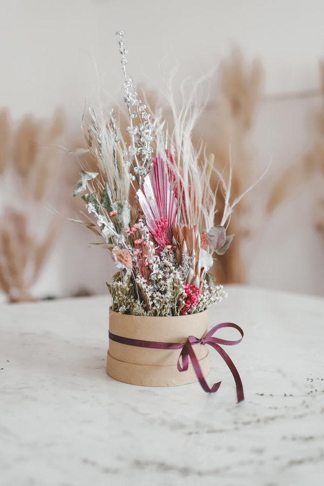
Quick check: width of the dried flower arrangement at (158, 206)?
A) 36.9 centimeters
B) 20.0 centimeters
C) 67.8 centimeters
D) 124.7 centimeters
B
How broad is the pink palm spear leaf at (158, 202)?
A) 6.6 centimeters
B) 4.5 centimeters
B
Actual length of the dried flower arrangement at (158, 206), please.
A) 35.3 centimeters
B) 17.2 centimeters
A
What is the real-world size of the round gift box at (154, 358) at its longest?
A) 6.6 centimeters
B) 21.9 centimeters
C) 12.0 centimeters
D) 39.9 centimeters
C
